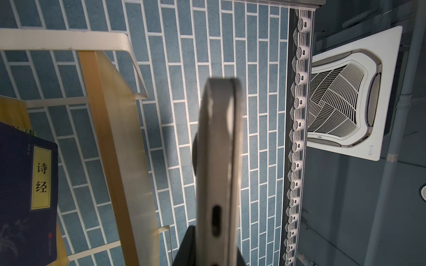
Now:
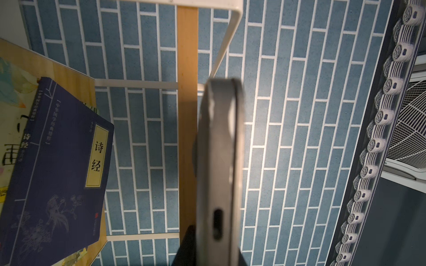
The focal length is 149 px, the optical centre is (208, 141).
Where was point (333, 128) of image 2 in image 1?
[266, 116]
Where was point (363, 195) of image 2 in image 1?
[297, 165]
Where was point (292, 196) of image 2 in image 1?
[245, 178]
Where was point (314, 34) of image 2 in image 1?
[236, 42]
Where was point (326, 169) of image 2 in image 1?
[267, 150]
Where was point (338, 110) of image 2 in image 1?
[267, 101]
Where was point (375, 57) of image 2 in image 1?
[285, 58]
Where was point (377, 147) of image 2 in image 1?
[300, 126]
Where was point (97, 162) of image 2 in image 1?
[42, 183]
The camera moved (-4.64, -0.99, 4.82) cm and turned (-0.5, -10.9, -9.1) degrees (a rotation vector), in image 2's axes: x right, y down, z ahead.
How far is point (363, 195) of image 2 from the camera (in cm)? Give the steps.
In image 1: (297, 165)
Lens distortion: small, but non-square pixels can throw off triangulation
Depth ≈ 46.8 cm
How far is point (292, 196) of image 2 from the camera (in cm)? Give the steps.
In image 1: (245, 178)
Lens distortion: small
Without the rotation = (245, 178) rotated by (0.5, 10.9, 9.1) degrees = (270, 187)
Shift in x = 270 − 292 = -22 px
Pixels from centre = 270 − 208 = 62 px
Depth = (focal length × move right − pixels from centre × move ahead) / shift = (149 × (-4.64) − 62 × 4.82) / (-22) = (-691.36 − 298.84) / (-22) = -990.2 / (-22) = 45.0 cm
